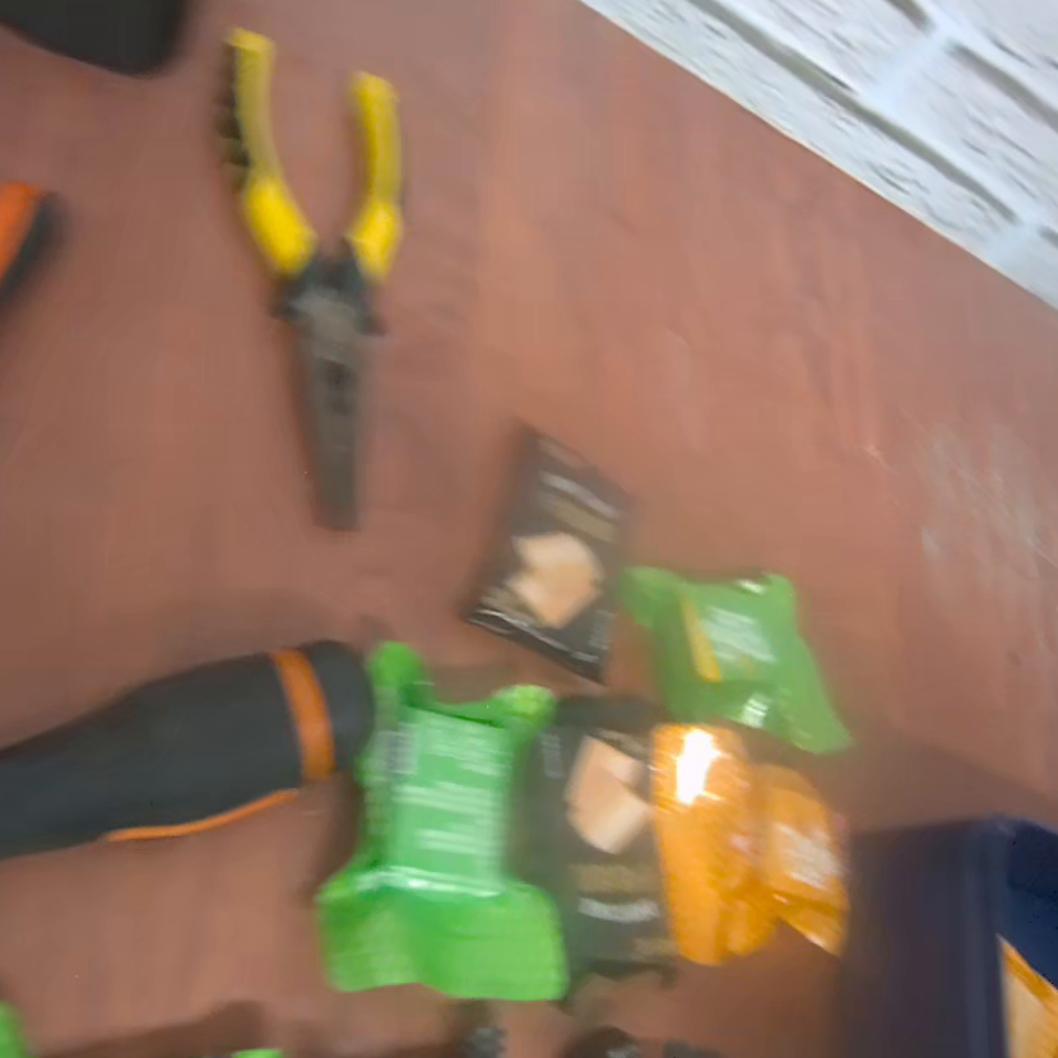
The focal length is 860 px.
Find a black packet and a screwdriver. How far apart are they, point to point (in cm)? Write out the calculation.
Black packet: pixel (547, 594), depth ~ 27.4 cm
Screwdriver: pixel (199, 748), depth ~ 19.2 cm
Difference across the image ~ 9.2 cm
Depth difference = 27.4 - 19.2 = 8.2 cm
Straight-line distance = sqrt(difference across the image**2 + depth difference**2) = sqrt(9.2**2 + 8.2**2) = 12.3 cm
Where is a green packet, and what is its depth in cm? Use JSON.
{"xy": [428, 913], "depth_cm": 21.9}
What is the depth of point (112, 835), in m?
0.19
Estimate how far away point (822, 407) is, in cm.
39.7
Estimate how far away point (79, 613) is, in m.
0.22
